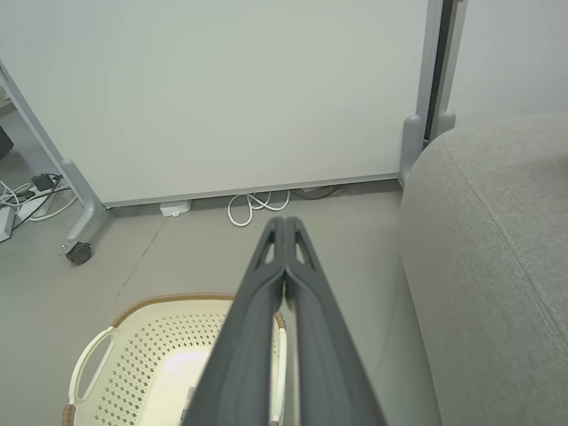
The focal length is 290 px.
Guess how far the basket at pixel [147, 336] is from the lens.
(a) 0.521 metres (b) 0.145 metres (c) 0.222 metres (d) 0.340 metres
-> (a)
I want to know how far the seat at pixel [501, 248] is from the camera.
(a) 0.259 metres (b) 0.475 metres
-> (a)
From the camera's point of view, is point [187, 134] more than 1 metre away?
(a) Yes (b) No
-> (b)
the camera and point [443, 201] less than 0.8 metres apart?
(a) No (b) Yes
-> (b)
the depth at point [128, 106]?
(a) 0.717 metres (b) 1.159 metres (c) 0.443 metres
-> (a)
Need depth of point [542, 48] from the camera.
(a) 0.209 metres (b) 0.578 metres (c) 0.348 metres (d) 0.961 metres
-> (b)
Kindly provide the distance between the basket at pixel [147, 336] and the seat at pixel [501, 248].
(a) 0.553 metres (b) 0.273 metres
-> (a)
